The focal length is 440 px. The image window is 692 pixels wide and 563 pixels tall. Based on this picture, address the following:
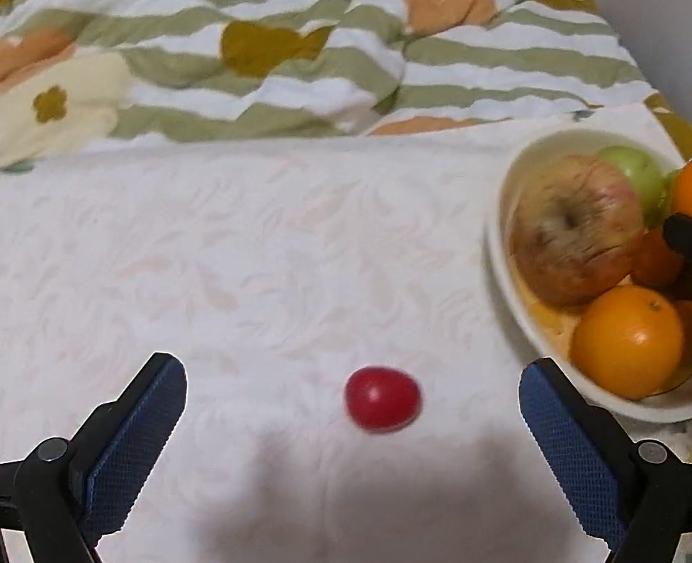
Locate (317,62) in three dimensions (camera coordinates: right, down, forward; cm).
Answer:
(-3.8, -28.0, 51.1)

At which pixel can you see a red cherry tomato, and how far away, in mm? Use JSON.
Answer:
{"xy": [382, 397], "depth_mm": 186}

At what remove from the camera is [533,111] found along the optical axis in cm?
50.2

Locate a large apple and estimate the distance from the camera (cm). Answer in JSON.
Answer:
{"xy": [574, 237], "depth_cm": 18.4}

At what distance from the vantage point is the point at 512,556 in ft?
0.552

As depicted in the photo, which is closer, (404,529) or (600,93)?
(404,529)

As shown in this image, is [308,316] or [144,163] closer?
[308,316]

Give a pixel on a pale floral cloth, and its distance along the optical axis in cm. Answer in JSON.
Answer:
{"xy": [215, 259], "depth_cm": 24.1}

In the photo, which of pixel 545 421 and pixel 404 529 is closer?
pixel 545 421

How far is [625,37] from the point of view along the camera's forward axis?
816 millimetres

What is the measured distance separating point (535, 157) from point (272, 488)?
23.9 cm

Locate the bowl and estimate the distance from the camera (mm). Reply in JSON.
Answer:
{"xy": [507, 259], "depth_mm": 213}

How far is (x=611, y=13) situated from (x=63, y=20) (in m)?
1.299

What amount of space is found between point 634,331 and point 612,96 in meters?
0.619

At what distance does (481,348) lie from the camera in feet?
0.717

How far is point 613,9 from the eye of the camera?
829 millimetres

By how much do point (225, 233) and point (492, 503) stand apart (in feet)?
0.674

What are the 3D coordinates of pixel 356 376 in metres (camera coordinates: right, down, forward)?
(0.005, 0.042, 0.193)

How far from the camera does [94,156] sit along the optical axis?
286 mm

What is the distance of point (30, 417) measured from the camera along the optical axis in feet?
0.629

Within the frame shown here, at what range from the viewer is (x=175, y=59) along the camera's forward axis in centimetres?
57.3
